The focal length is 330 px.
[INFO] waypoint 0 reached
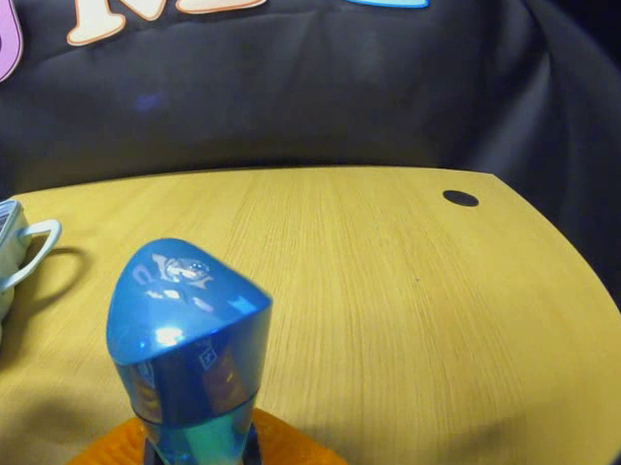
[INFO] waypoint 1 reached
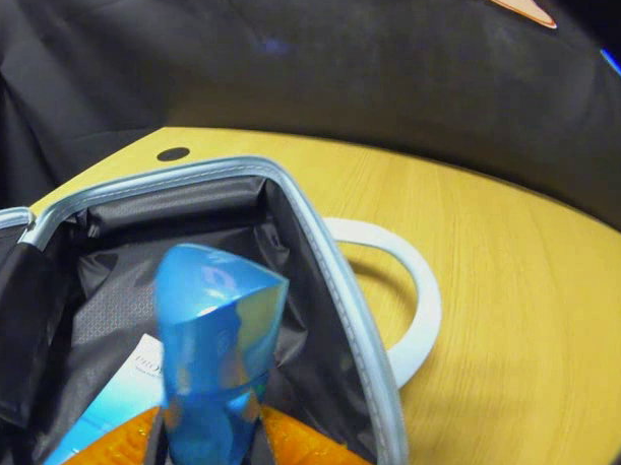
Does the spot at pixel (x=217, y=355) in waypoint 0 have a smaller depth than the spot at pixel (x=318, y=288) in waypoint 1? yes
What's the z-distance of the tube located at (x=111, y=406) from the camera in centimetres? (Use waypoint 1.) 14.2 cm
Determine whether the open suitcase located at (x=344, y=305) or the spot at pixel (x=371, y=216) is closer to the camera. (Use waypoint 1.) the open suitcase located at (x=344, y=305)
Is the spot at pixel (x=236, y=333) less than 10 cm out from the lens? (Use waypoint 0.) yes
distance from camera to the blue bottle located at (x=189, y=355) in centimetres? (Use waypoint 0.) 5.7 cm
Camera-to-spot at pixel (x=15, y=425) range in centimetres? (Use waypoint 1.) 9.5 cm
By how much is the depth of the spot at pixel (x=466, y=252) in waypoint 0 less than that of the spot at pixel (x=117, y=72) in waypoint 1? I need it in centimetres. 17.7 cm
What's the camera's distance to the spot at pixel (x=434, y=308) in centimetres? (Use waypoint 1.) 19.1 cm
